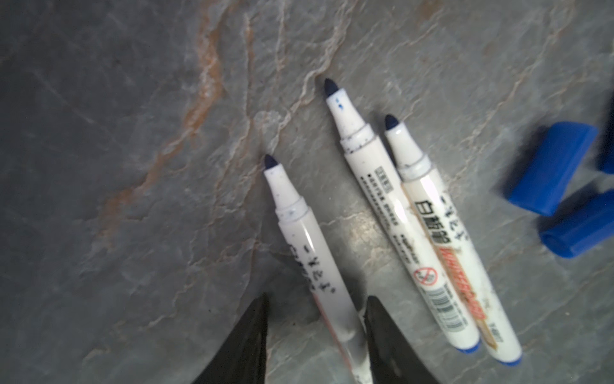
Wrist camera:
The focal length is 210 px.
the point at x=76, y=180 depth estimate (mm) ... 80
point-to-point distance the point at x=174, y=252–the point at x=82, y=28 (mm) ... 78
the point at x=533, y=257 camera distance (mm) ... 105
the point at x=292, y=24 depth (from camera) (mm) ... 76
